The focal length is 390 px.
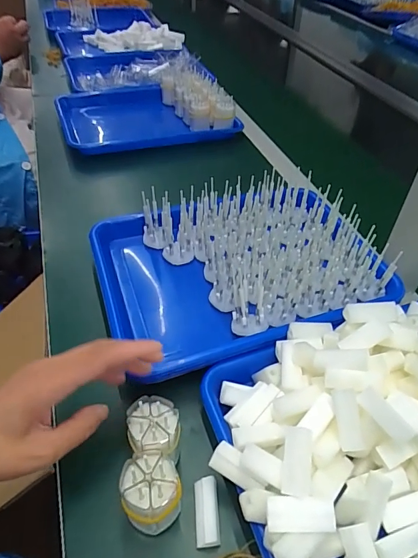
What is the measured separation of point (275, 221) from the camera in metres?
0.534

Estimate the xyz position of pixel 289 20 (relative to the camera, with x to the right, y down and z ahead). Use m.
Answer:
(0.452, -1.447, 2.157)

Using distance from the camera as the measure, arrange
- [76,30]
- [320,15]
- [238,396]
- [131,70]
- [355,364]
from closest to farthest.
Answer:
[355,364] < [238,396] < [131,70] < [76,30] < [320,15]

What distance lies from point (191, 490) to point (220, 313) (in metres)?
0.182

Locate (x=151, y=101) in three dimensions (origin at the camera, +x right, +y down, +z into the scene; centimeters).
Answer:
(-12.6, -39.8, 88.7)

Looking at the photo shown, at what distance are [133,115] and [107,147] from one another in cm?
22.4

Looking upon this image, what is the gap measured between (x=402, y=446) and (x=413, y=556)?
0.072 m

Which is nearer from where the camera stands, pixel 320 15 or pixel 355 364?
pixel 355 364

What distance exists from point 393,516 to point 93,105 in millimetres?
884

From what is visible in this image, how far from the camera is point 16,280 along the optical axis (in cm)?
85.7

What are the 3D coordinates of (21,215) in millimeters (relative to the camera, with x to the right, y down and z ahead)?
(-477, -164, 1045)

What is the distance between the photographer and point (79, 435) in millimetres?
290

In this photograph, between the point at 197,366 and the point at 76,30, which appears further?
the point at 76,30

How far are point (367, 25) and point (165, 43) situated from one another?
1203mm

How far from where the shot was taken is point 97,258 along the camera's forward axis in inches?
19.89

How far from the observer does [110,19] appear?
1.375m

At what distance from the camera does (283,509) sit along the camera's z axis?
266 mm

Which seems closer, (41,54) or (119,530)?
(119,530)

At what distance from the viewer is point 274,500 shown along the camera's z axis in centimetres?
26.9

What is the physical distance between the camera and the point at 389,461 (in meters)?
0.299

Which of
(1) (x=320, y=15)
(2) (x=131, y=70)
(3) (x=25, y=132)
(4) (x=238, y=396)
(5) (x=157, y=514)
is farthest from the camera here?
(1) (x=320, y=15)

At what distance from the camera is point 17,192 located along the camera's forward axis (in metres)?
1.026

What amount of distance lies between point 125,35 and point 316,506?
129.8 centimetres
